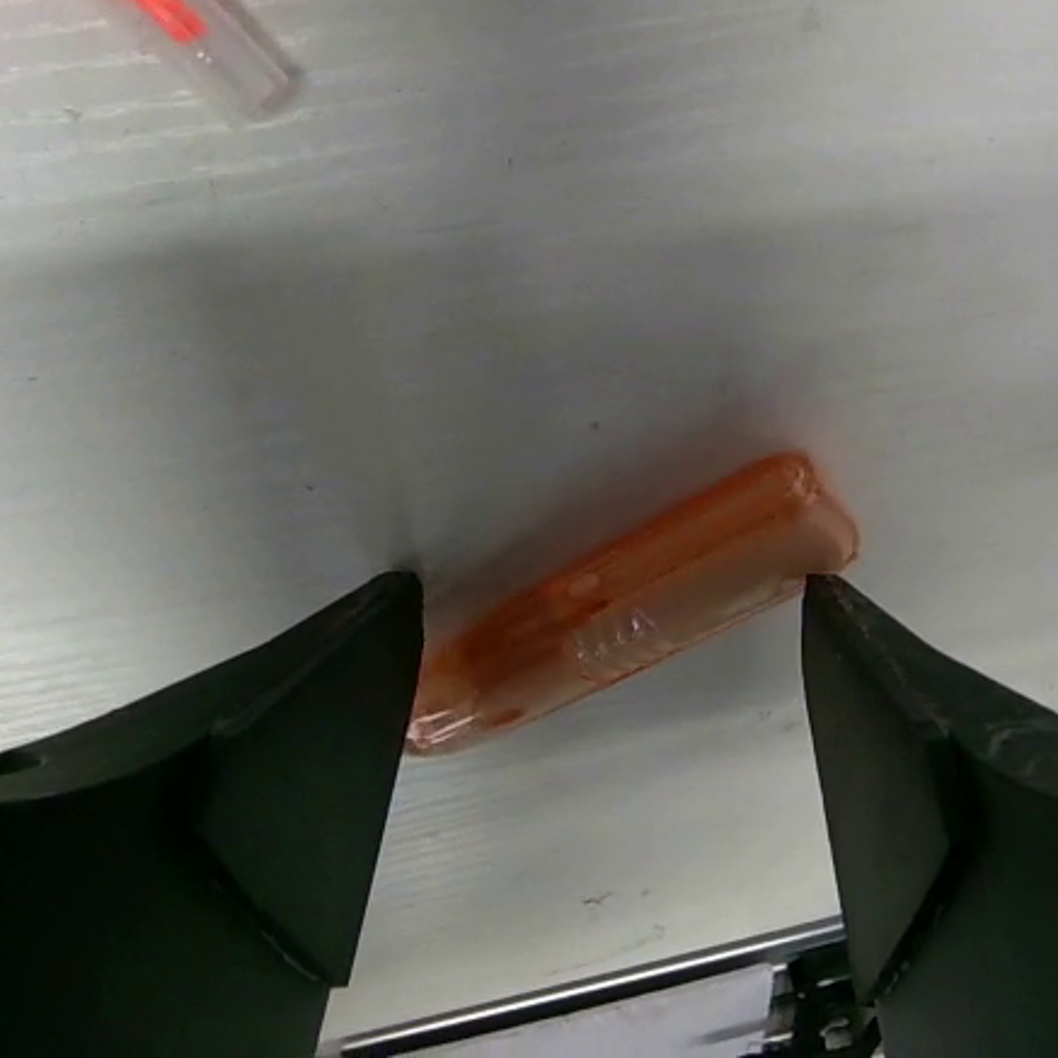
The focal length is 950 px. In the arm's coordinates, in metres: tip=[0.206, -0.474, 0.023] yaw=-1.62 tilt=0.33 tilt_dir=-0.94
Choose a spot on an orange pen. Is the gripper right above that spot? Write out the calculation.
Orange pen: pixel (725, 555)
Going straight down, the gripper lands at: (606, 593)
Gap right in the picture ≈ 0.019 m
Gap up in the picture ≈ 0.007 m
Picture right, in the arm's axes = (cos(yaw), sin(yaw)) = (cos(-1.62), sin(-1.62)) = (-0.049, -0.999)
Picture up, in the arm's axes = (-sin(yaw), cos(yaw)) = (0.999, -0.049)
Move = gap right * picture right + gap up * picture up = 0.019 * (-0.049, -0.999) + 0.007 * (0.999, -0.049) = (0.006, -0.019) m
Goal = tip + move = (0.206, -0.474) + (0.006, -0.019) = (0.212, -0.493) m
Length of the move = sqrt(0.006^2 + (-0.019)^2) = 0.01992 m
Lined up (within 0.02 m)? 0.01992 < 0.02, so yes
